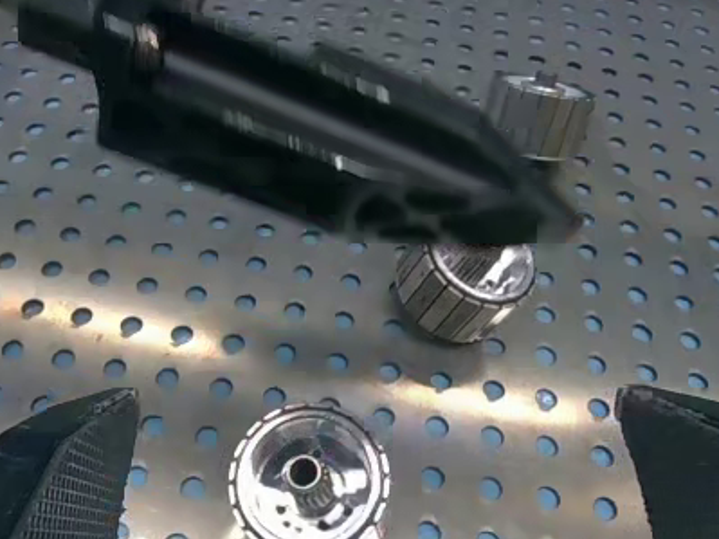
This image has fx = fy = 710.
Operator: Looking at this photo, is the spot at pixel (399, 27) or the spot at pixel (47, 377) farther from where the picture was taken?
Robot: the spot at pixel (399, 27)
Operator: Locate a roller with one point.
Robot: (310, 487)
